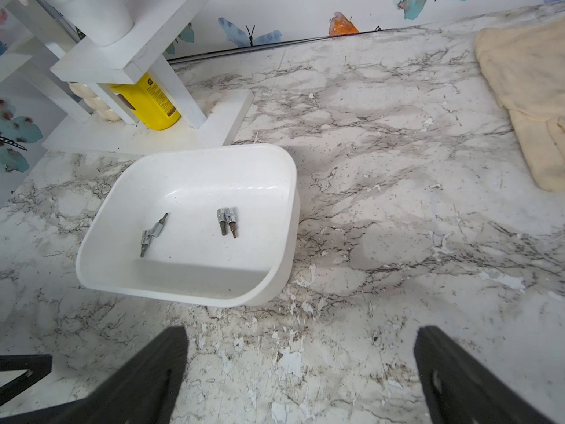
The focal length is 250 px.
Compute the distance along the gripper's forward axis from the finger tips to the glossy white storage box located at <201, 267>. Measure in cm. 17 cm
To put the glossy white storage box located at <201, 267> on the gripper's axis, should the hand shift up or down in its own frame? down
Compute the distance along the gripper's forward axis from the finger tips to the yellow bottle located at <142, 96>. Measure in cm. 33 cm
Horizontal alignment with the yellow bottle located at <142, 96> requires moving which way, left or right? left
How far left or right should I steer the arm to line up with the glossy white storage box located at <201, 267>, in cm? 11 cm left
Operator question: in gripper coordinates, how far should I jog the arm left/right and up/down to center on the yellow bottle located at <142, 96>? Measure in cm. 23 cm left, 6 cm up
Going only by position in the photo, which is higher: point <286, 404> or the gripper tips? the gripper tips
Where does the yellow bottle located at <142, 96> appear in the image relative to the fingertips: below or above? above
